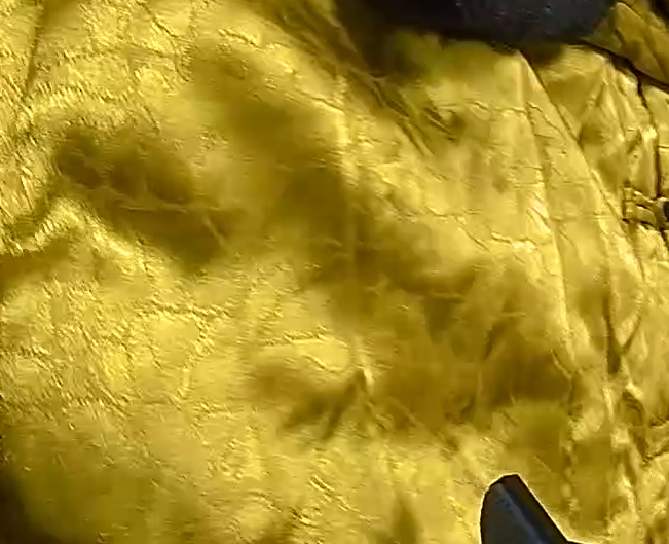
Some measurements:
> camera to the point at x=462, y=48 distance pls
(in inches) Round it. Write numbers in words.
Seven inches
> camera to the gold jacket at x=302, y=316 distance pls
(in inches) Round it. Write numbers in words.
Five inches
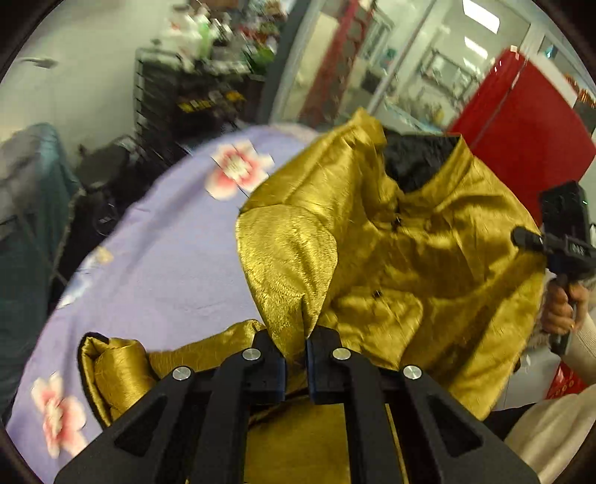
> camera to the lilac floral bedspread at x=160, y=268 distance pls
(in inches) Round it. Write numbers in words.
Thirteen inches
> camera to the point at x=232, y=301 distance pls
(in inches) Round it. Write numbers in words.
Thirteen inches
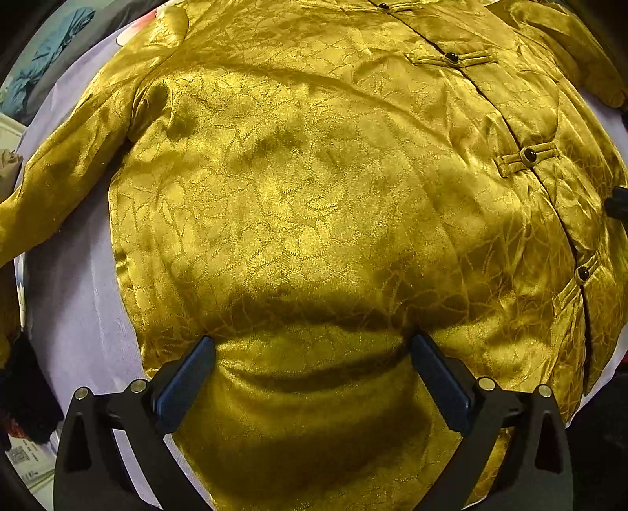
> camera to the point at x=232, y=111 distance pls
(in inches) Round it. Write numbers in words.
Four inches
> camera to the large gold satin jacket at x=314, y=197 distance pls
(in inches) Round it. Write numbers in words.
Four inches
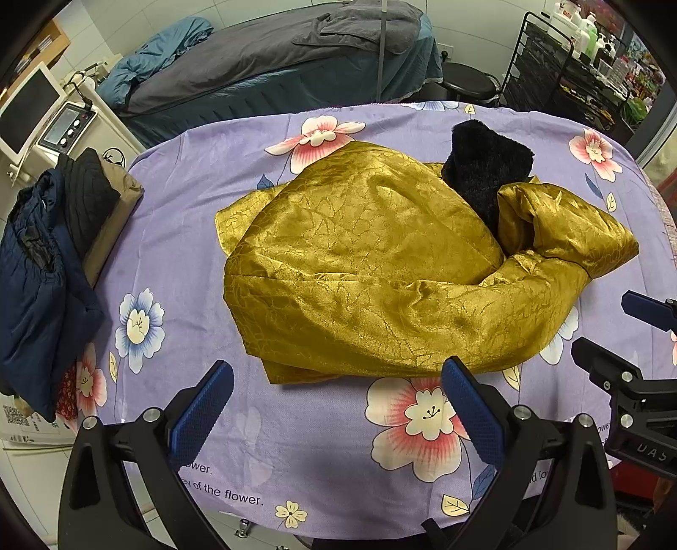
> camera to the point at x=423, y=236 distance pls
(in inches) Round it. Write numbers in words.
Eight inches
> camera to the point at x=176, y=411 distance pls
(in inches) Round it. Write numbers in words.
Three inches
